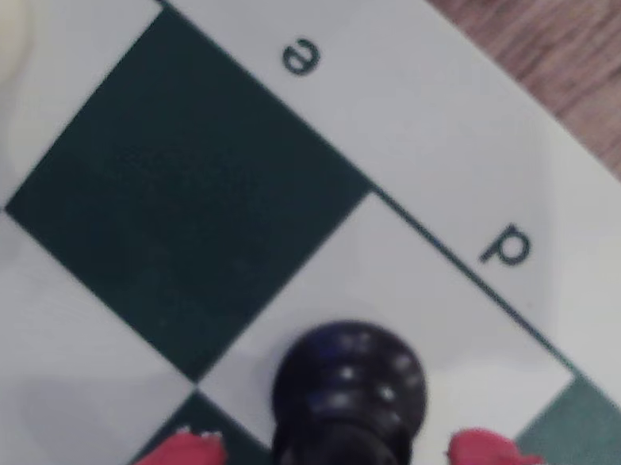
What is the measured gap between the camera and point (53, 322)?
0.434 feet

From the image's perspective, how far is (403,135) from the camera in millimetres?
125

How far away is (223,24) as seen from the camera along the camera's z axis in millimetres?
125

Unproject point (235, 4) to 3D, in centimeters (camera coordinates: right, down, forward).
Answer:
(-1.0, -3.0, 12.5)

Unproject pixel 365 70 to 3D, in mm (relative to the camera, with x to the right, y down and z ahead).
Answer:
(7, -21, 124)

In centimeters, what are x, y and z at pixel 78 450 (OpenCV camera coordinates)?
(-3.4, 3.1, 13.5)

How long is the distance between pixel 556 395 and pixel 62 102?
7.8 centimetres

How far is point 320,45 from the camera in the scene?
0.408 ft

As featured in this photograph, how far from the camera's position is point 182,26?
0.13 meters

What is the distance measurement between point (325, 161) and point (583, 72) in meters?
0.04

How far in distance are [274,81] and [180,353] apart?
0.04m

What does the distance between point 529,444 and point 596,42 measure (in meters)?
0.06

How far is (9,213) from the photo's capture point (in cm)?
13.1

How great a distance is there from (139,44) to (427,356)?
0.185 ft

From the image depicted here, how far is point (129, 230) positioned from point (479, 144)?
47 millimetres

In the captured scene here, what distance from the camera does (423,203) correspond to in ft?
0.41

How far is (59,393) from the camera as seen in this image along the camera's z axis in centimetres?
13.4

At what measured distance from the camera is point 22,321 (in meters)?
0.13
